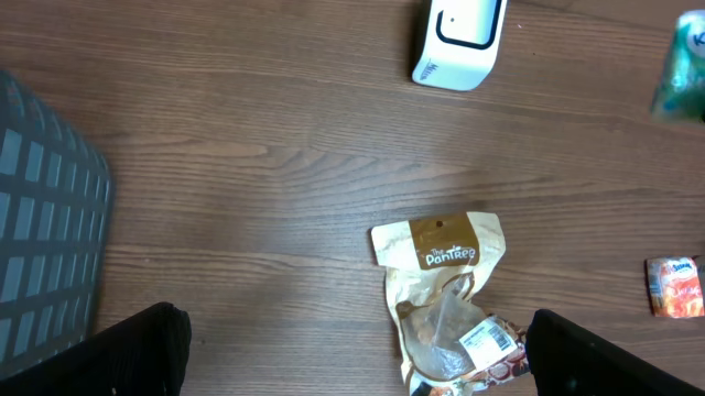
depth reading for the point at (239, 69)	42.6 cm
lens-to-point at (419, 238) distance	40.3 cm
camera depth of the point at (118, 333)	7.3 cm
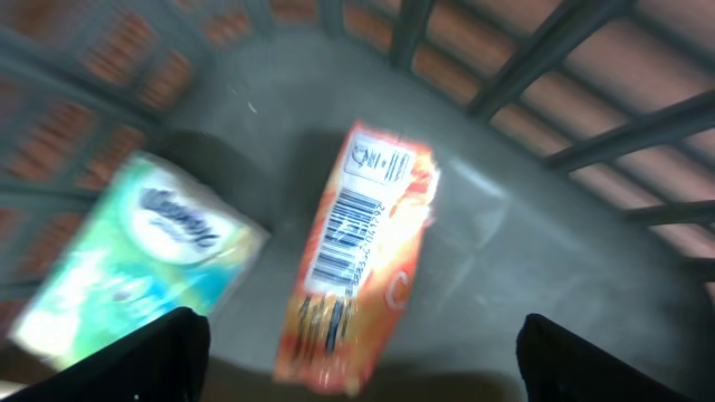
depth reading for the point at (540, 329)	8.6 cm
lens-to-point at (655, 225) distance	12.7 cm
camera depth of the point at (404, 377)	14.8 cm
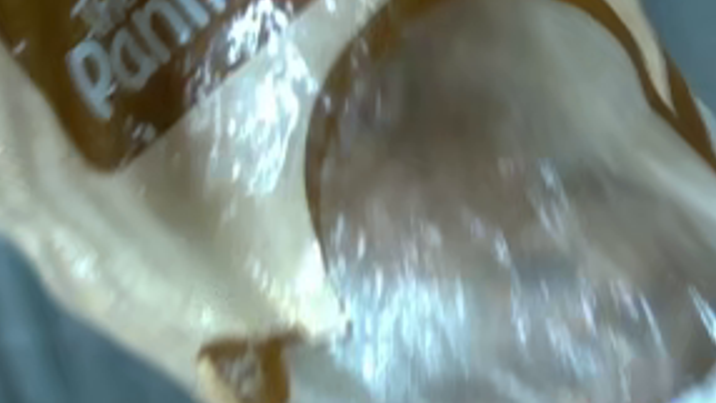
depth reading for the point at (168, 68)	14.4 cm
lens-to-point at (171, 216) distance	15.6 cm
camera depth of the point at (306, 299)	15.8 cm
